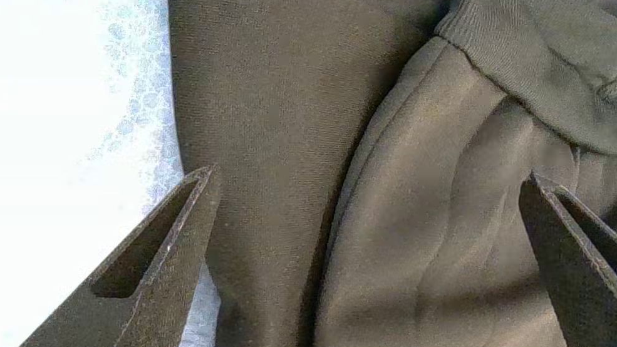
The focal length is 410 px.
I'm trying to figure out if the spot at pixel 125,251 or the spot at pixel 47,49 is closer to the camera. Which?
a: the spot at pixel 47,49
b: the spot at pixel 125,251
b: the spot at pixel 125,251
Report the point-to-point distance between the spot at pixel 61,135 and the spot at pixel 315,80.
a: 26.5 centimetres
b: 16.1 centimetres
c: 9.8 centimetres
c: 9.8 centimetres
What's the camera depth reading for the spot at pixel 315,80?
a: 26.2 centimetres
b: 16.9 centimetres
b: 16.9 centimetres
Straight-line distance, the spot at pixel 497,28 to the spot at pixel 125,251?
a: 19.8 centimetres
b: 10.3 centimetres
a: 19.8 centimetres
